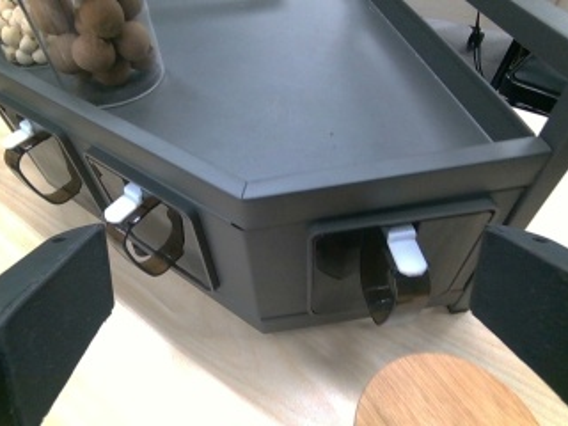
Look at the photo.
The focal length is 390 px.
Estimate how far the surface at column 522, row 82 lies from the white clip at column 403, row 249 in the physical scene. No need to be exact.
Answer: Approx. 95cm.
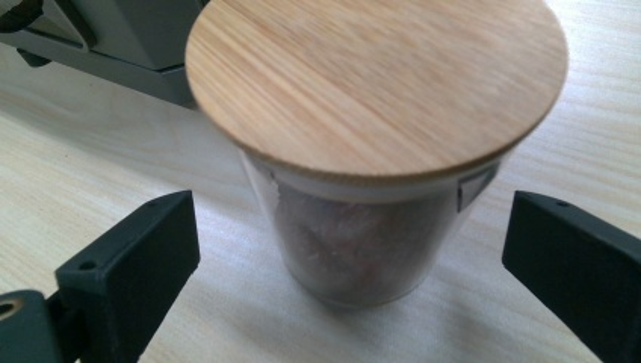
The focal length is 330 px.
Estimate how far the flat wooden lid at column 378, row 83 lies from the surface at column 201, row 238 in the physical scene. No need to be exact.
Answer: Approx. 9cm.
